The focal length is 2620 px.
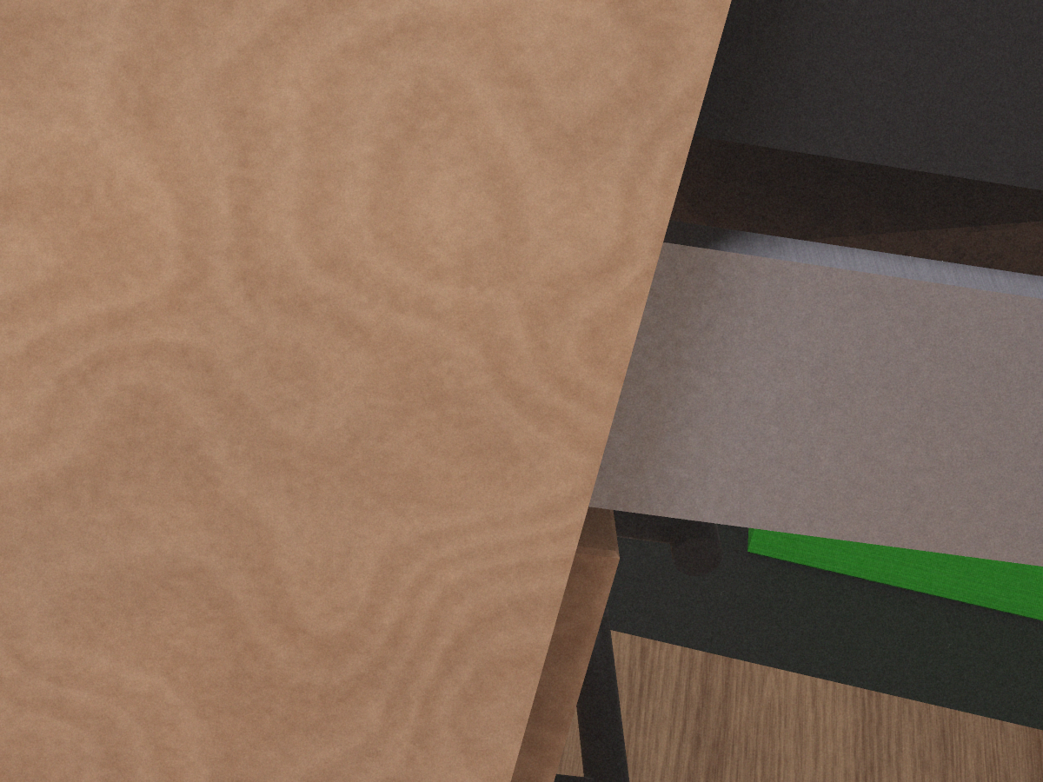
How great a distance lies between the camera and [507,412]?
0.47 meters

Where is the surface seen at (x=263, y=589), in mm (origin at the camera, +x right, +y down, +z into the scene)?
(-49, 38, 496)

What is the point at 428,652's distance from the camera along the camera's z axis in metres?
0.51

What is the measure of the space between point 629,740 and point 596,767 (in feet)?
0.70

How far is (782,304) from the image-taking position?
0.48m

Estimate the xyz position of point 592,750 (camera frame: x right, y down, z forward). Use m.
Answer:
(0.017, 0.087, 0.636)

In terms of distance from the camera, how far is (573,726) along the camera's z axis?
0.84 m

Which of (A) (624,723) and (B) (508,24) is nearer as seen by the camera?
(B) (508,24)

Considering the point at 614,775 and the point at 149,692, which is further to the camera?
the point at 614,775

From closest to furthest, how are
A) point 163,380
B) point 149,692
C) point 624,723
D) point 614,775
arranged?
point 163,380, point 149,692, point 614,775, point 624,723

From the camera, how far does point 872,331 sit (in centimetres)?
48.4

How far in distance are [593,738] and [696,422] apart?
0.542 feet

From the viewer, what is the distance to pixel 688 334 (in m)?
0.48

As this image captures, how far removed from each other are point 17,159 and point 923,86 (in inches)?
6.11

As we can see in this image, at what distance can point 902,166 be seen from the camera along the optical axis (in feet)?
1.52

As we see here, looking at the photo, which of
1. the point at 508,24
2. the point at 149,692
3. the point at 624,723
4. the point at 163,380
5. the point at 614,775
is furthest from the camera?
the point at 624,723

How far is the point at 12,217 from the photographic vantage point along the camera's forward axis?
17.53 inches

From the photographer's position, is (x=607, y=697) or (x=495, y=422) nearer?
(x=495, y=422)

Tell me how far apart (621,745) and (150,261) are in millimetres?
233

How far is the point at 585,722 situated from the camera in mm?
645

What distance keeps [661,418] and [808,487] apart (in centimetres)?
3.4

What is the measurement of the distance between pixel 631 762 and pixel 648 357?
0.37m

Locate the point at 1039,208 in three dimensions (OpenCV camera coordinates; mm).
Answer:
(105, -37, 530)
